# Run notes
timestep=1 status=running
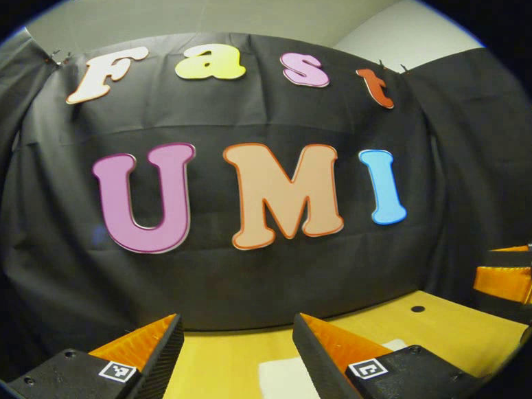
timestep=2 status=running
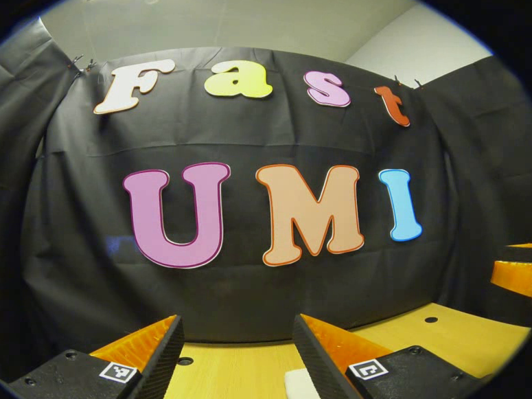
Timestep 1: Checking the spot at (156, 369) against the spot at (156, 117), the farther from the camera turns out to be the spot at (156, 117).
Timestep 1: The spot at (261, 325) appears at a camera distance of 55.8 cm.
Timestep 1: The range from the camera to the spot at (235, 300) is 54.0 cm.
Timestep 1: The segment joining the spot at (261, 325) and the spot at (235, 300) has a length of 13.9 cm.
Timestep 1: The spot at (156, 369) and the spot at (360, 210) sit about 67.9 cm from each other.
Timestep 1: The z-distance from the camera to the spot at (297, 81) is 64.5 cm.
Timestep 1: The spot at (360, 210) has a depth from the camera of 64.2 cm.
